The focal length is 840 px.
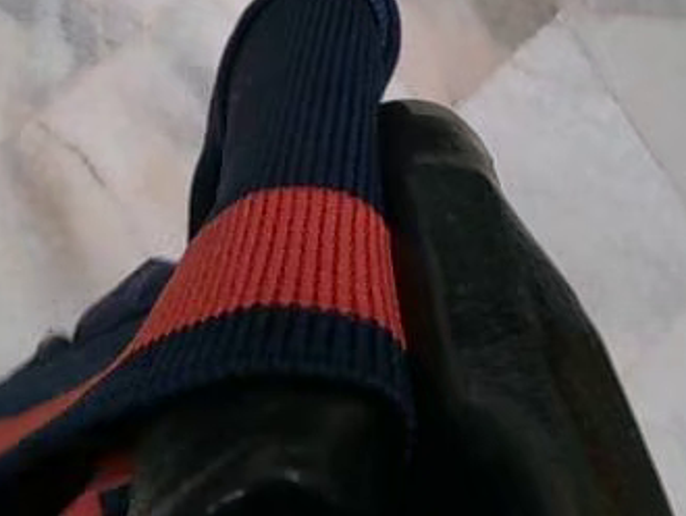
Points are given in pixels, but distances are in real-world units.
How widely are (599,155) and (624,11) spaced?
20.4 centimetres

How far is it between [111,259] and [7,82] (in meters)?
0.218

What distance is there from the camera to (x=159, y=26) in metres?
0.889

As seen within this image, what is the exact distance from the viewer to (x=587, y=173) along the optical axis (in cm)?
97.1

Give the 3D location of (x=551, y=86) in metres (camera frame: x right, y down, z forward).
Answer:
(0.245, -0.202, 0.989)

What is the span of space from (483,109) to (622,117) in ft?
0.570

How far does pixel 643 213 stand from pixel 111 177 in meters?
0.591

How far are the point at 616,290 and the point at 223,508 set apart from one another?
3.014 feet

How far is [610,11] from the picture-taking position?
3.398ft

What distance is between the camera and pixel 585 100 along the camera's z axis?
0.994 meters

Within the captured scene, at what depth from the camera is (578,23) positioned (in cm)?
102.0

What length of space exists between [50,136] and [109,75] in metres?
0.090

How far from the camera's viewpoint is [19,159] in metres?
0.821

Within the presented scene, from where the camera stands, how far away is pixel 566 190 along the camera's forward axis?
0.959 meters

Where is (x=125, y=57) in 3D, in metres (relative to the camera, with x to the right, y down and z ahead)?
(-0.233, -0.214, 0.872)

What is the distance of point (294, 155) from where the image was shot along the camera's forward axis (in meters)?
0.070

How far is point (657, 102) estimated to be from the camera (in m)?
1.018

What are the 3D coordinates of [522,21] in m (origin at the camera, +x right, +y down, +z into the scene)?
(0.216, -0.284, 1.002)
